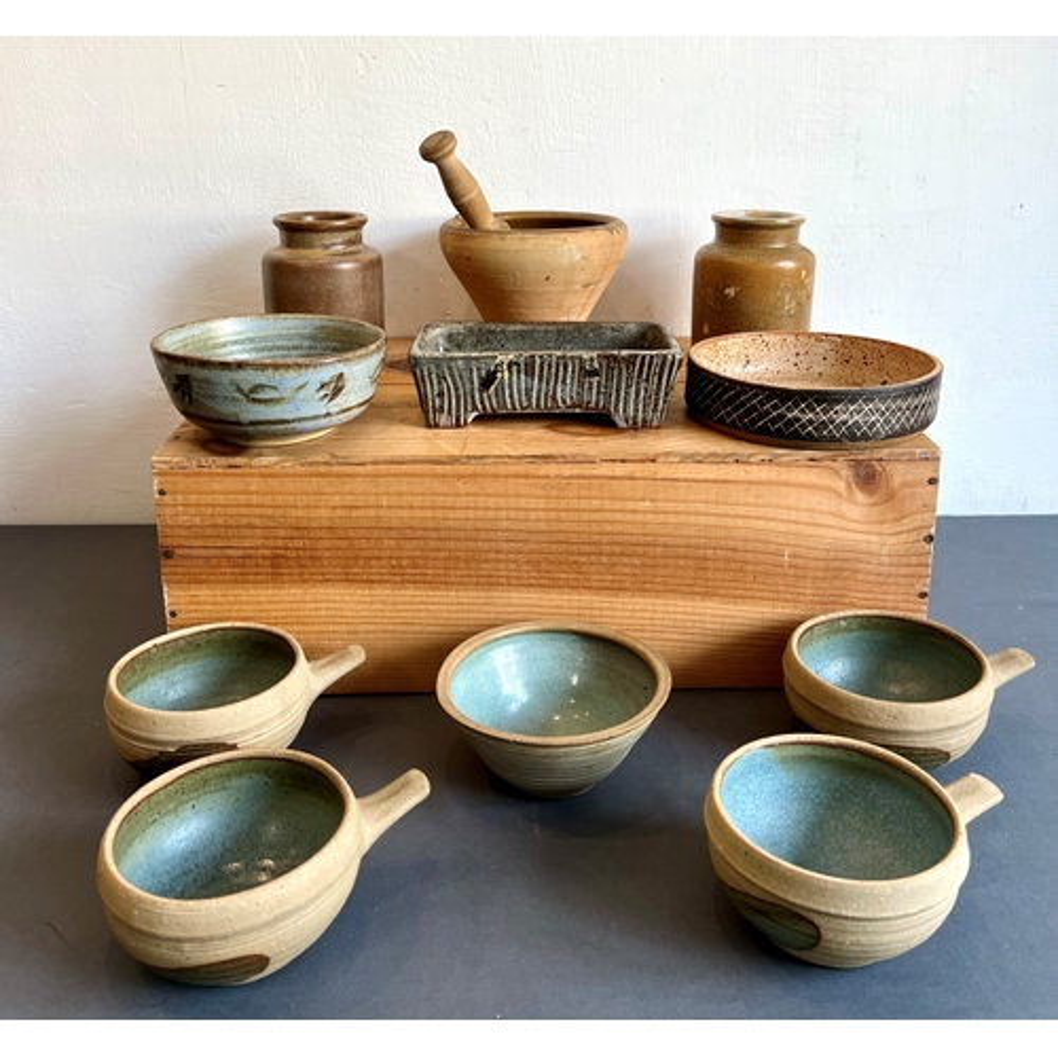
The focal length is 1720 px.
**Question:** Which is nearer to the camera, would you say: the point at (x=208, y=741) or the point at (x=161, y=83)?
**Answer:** Of the point at (x=208, y=741) and the point at (x=161, y=83), the camera is closer to the point at (x=208, y=741).

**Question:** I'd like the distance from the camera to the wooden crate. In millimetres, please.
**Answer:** The estimated depth of the wooden crate from the camera is 1091 millimetres.

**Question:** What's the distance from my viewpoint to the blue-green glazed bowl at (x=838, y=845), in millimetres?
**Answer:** The range from the camera to the blue-green glazed bowl at (x=838, y=845) is 951 millimetres.

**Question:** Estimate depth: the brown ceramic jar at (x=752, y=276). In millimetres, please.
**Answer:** The distance from the camera to the brown ceramic jar at (x=752, y=276) is 1228 millimetres.

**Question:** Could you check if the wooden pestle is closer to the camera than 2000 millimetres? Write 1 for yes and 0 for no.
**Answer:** 1

